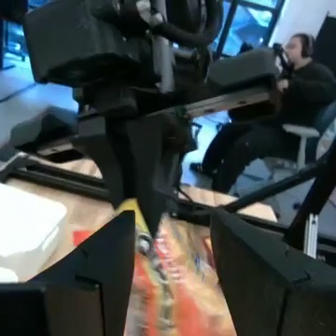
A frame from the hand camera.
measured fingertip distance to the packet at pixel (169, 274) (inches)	2.8
